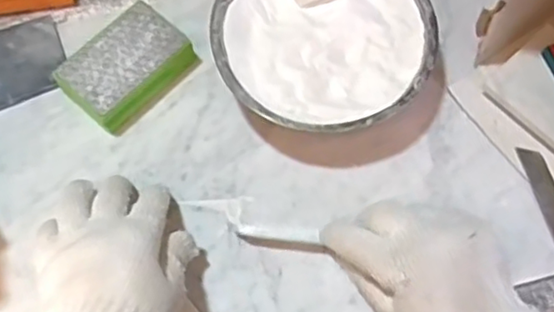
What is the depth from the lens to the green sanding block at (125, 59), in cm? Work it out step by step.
Edges: (81, 108), (175, 26)
Actual size parallel to the image plane ≈ 9.9 cm
Size in the image = sqrt((175 - 81)^2 + (108 - 26)^2) = 125 px
Focal length ≈ 630 px
Distance = focal length * actual size / size in the image = 630 * 9.9 / 125 = 49.9 cm
